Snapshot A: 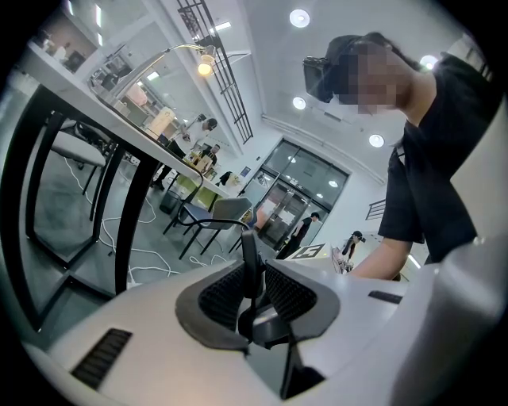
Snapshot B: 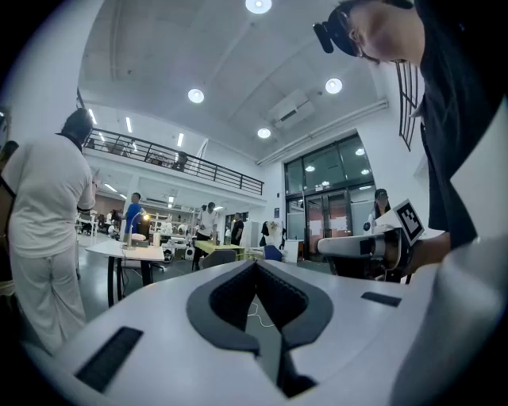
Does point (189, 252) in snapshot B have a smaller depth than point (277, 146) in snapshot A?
Yes.

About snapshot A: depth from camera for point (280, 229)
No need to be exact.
4.5 meters.

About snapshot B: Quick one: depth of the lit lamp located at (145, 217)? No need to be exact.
1.0 meters.

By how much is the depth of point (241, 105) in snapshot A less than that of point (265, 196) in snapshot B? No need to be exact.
2.3 meters.

